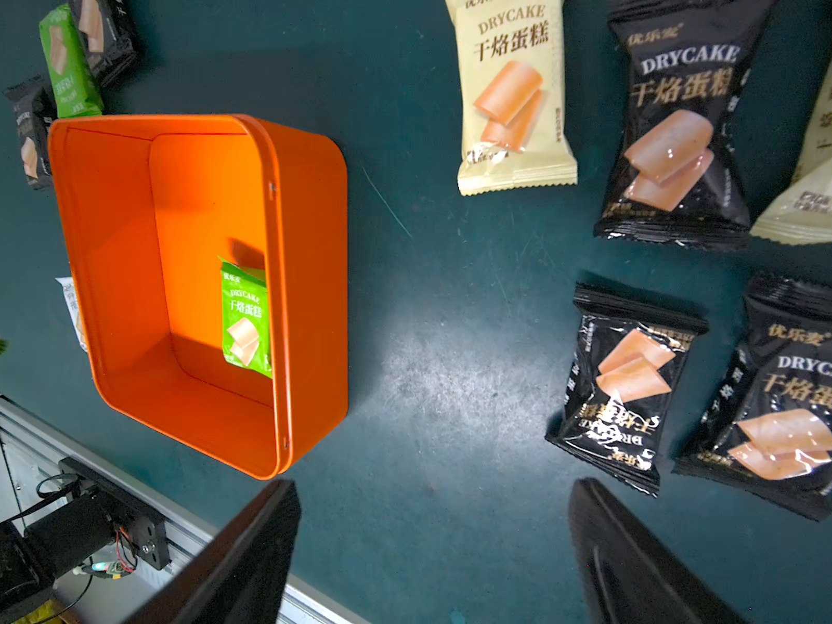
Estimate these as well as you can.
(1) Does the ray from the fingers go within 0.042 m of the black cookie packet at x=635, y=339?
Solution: Nope.
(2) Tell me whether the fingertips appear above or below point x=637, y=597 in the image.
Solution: Above.
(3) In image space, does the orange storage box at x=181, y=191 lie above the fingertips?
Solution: Yep.
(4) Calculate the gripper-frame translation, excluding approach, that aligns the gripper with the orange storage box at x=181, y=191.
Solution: Left by 0.19 m, up by 0.04 m.
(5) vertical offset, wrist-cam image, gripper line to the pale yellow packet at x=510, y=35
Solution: Up by 0.12 m.
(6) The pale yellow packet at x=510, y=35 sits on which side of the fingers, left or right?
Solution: Right.
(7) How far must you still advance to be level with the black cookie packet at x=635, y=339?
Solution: 0.07 m.
